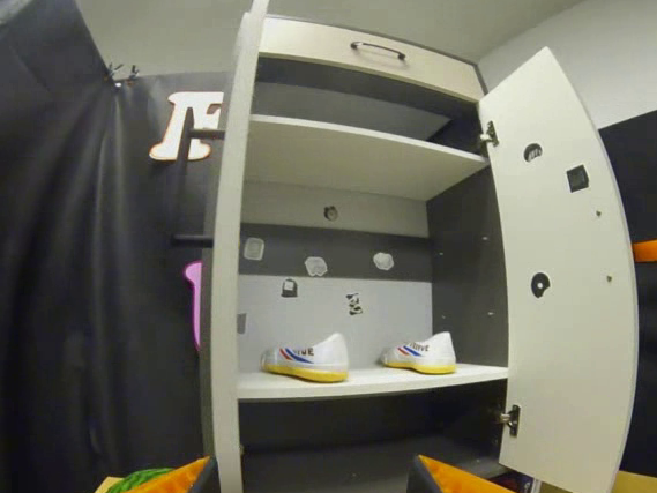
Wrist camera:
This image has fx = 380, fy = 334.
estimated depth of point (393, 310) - 78.8 centimeters.
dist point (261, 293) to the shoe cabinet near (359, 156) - 35.6 centimeters.
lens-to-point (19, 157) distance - 50.8 centimeters.
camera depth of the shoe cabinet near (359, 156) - 66.3 centimeters.
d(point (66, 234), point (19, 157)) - 29.8 centimeters.
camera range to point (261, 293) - 71.8 centimeters.
